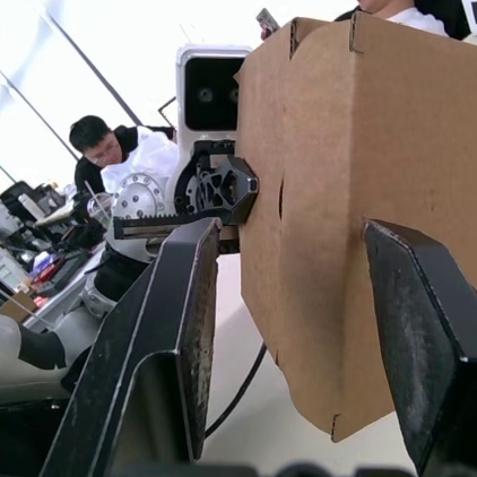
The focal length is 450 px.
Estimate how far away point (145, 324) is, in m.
0.06
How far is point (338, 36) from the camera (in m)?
0.10
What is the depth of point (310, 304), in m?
0.12
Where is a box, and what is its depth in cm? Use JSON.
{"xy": [371, 115], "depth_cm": 10.3}
